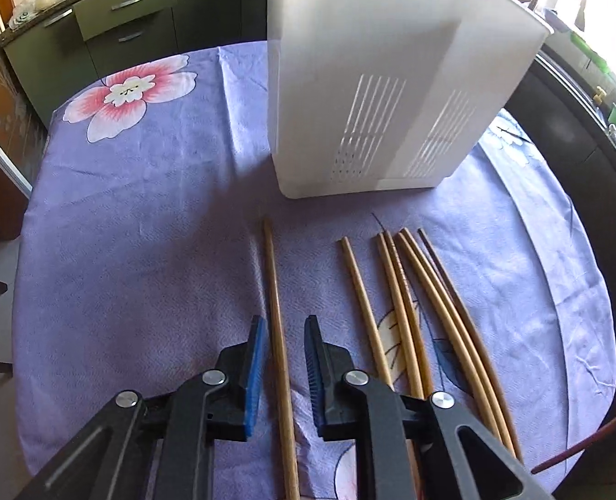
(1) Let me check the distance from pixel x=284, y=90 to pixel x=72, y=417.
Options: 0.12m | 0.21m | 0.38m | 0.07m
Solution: 0.21m
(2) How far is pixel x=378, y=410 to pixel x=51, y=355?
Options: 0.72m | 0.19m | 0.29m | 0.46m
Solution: 0.19m
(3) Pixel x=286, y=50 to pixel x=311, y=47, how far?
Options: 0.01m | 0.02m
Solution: 0.01m
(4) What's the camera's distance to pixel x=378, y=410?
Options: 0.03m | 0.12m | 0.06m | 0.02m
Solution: 0.06m
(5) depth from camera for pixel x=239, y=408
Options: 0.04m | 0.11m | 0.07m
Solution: 0.07m
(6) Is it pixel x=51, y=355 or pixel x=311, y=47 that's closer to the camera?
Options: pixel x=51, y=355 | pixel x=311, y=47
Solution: pixel x=311, y=47
